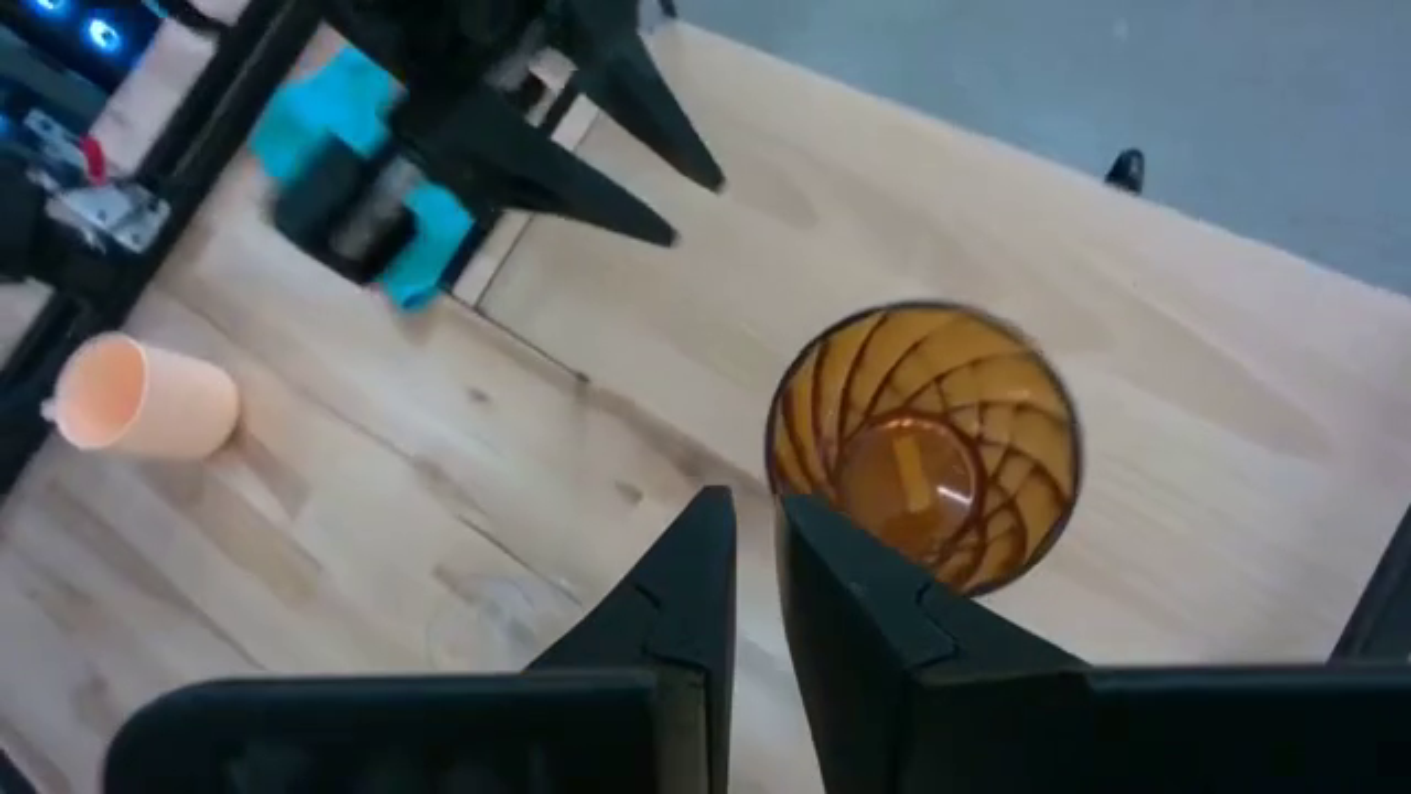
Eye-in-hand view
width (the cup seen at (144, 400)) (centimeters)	7.7
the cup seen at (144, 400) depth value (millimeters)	512
